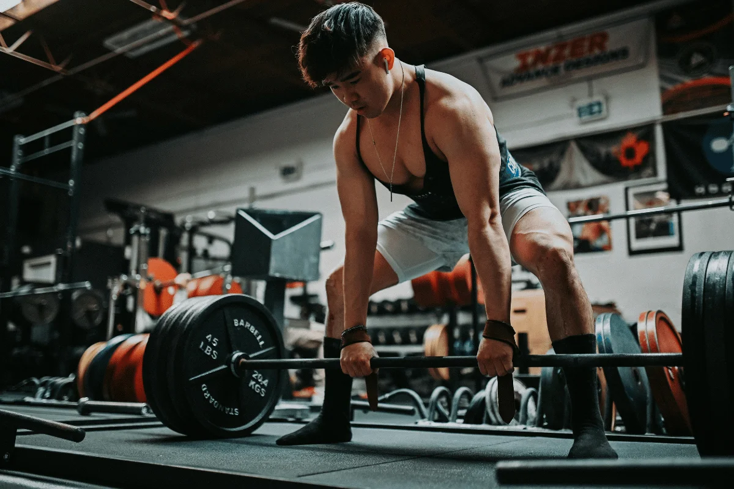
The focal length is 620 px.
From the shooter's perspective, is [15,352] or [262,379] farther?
[15,352]

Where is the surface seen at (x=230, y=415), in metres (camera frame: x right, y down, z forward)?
(-0.49, 0.61, 2.22)

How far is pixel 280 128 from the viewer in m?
9.07

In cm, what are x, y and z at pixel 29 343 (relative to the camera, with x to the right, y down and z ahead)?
(-410, 120, 752)

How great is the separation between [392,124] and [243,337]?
1.02m

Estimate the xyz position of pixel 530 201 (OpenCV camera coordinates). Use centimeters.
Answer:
(47, -12, 179)

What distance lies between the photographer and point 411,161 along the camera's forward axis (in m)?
1.88

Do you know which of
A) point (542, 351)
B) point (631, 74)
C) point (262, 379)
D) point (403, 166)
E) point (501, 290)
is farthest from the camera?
point (631, 74)

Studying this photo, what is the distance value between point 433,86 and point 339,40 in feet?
1.09

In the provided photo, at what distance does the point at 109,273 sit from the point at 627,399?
27.9 feet

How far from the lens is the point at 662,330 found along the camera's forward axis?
2.48 meters

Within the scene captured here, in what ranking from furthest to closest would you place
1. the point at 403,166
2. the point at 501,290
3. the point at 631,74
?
the point at 631,74 → the point at 403,166 → the point at 501,290

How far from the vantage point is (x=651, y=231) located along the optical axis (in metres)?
5.92

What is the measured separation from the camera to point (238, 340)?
233cm

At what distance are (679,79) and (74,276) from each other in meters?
7.91

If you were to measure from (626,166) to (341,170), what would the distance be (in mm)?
4996

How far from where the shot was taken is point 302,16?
679 cm

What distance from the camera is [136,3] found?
5703 mm

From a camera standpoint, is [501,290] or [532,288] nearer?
[501,290]

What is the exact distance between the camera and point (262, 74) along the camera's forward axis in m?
8.27

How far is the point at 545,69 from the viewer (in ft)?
22.6

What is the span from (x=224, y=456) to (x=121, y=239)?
9.76 m

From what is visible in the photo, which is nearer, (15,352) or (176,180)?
(15,352)
